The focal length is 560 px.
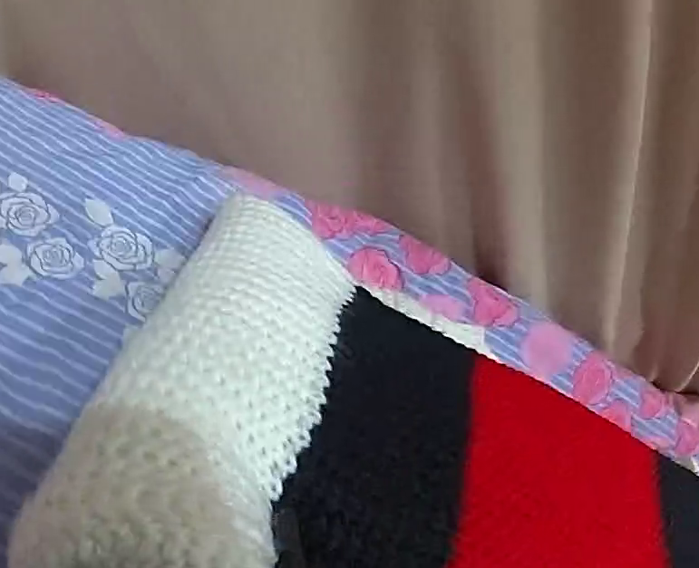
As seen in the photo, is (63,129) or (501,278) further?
(501,278)

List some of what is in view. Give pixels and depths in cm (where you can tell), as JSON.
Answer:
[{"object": "small knit sweater", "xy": [527, 483]}, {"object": "beige curtain", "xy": [436, 21], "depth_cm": 26.5}]

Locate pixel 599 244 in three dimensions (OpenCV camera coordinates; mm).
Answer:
(156, -30, 324)

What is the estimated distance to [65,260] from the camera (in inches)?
7.95

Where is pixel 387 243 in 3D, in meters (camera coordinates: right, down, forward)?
(0.024, -0.025, 0.343)

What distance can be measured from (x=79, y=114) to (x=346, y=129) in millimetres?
150

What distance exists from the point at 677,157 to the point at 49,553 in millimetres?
327

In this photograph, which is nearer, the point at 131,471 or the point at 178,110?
the point at 131,471

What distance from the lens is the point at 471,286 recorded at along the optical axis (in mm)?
353

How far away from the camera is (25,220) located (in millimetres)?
204

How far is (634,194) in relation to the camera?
0.966ft

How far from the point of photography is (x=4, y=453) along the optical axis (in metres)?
0.14

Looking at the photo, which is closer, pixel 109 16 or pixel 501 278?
pixel 109 16

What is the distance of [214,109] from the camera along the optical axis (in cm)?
30.9

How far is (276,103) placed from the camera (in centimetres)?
30.8

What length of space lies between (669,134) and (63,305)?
1.001ft

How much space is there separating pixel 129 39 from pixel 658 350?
392mm

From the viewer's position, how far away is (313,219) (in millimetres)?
325
